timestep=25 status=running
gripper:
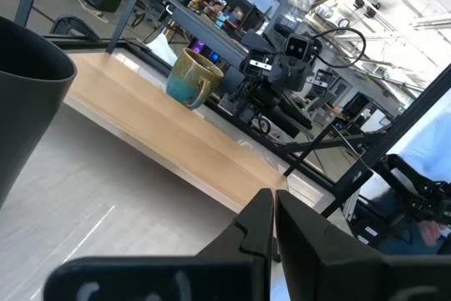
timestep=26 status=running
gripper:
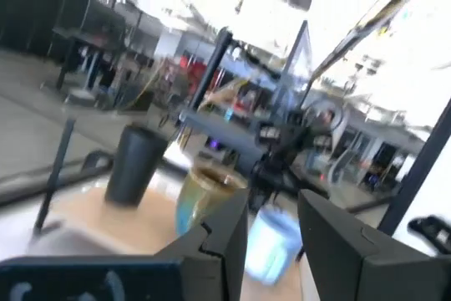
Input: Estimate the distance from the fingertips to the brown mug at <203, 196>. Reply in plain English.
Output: Around 310 mm to the brown mug at <203, 196>.
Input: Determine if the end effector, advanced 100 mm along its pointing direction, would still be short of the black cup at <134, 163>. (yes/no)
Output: Yes
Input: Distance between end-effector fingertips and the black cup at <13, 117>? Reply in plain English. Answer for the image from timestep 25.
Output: That's about 164 mm.
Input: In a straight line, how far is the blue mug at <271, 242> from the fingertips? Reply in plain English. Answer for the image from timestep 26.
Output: 310 mm from the fingertips.
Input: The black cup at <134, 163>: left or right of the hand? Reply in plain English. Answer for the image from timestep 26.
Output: For the black cup at <134, 163>, it's left.
